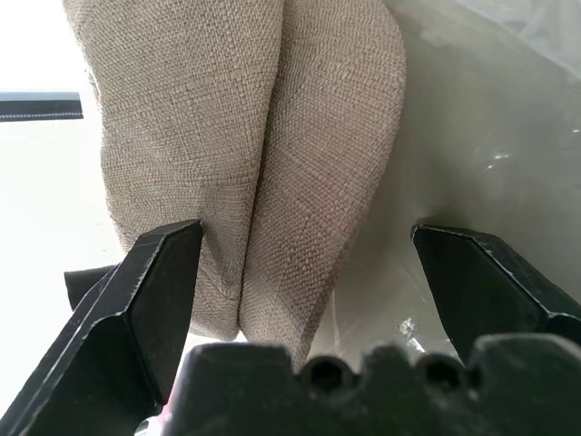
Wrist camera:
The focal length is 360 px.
From where the picture was taken, the point at (186, 296) is about 86 mm away.
The point at (217, 299) lies at roughly 111 mm from the camera.
The point at (500, 215) lies at a distance from the point at (398, 90) of about 40 mm.
Relative to the camera, the point at (398, 90) sits at a depth of 79 mm.
